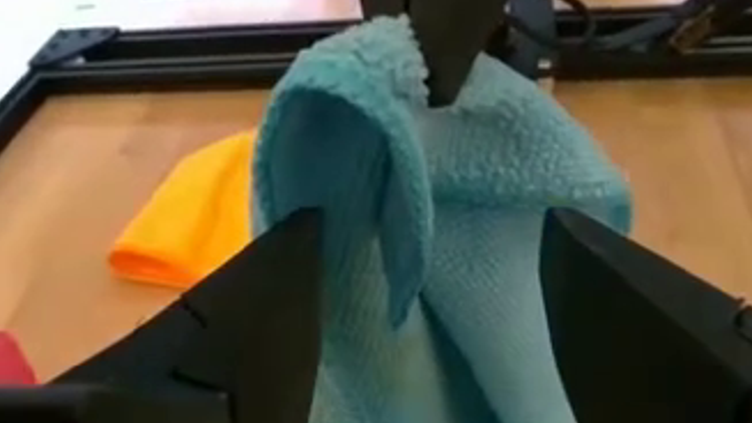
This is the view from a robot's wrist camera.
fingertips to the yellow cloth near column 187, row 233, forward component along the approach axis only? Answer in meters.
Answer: approximately 0.300 meters
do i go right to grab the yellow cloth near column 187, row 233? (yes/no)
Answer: no
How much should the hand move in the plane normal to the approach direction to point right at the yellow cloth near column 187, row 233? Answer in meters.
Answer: 0.115 meters to the left / 0.158 meters down
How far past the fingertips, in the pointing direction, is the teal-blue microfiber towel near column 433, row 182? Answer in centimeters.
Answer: approximately 2.1 centimeters
